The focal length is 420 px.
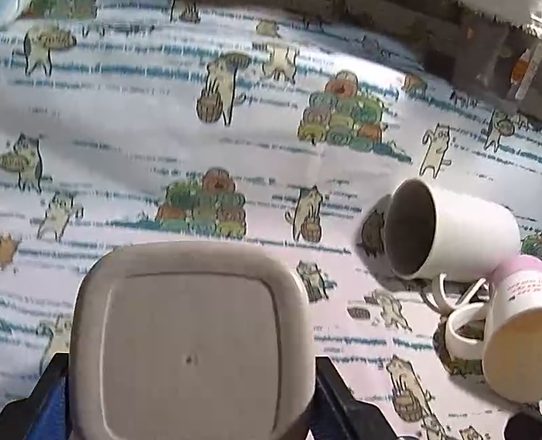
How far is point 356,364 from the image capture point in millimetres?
248

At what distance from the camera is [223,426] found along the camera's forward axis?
90 mm

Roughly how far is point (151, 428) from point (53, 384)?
2.6cm

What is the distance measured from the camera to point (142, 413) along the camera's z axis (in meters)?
0.087

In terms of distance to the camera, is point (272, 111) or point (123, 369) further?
point (272, 111)

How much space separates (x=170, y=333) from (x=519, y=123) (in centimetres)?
40.0

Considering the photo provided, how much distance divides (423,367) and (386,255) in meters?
0.125

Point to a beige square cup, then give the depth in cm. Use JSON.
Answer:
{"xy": [190, 364], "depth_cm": 9.6}

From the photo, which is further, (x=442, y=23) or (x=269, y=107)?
(x=442, y=23)

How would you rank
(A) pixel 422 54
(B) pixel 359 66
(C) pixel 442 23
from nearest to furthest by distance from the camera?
(B) pixel 359 66
(A) pixel 422 54
(C) pixel 442 23

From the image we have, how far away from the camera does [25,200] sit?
0.299 metres

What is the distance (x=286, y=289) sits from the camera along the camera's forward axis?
0.364ft

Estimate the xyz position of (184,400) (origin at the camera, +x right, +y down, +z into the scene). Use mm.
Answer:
(-19, 43, 91)

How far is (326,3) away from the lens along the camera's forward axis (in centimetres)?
41.4

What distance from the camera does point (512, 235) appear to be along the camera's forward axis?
0.329m

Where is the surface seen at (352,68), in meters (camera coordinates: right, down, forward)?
(0.065, -0.114, 0.301)

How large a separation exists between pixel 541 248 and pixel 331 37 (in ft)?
1.097

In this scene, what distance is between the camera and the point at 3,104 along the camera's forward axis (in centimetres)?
25.2
